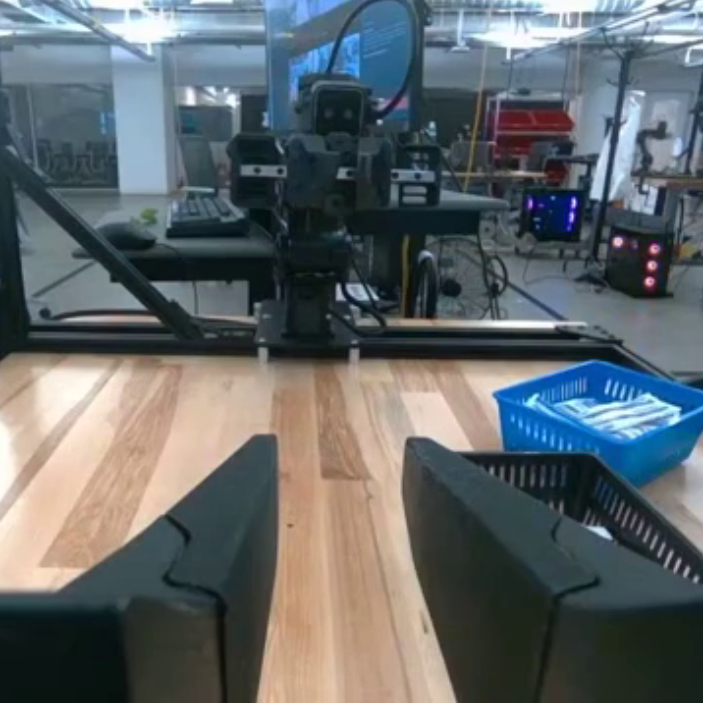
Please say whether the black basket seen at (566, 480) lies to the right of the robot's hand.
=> Yes.
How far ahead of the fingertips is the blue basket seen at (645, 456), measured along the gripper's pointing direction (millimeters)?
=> 297 millimetres.
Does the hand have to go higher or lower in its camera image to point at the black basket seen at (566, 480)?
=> Down.
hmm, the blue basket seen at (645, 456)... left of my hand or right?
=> Right.
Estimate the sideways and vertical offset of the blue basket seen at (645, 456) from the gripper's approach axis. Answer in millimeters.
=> Right 244 millimetres; down 170 millimetres.
